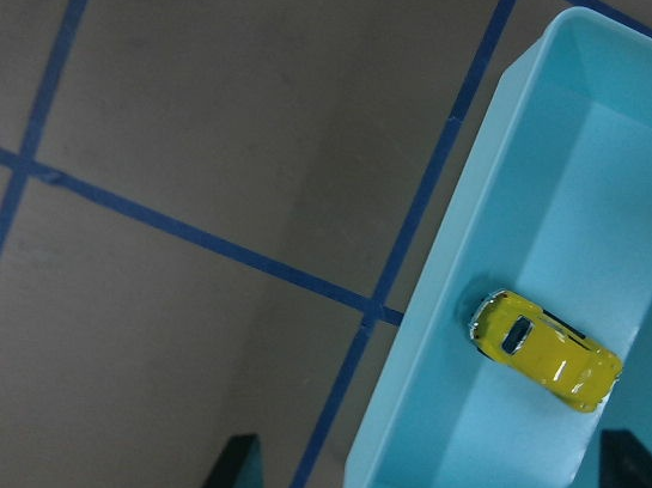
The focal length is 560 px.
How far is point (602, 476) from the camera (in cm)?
14.4
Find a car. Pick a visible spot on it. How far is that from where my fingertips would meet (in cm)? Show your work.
Where the fingertips would meet: pixel (426, 443), depth ≈ 16.0 cm
Car: pixel (515, 331), depth ≈ 35.4 cm
Forward = object depth - fingertip depth = 35.4 - 16.0 = 19.4 cm
Right of the fingertips ≈ 7.1 cm
Down from the fingertips ≈ -0.1 cm
Total distance = √(forward² + right² + down²) = √(19.4² + 7.1² + (-0.1)²) = 20.7 cm
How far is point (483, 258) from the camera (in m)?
0.377
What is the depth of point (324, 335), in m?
0.380
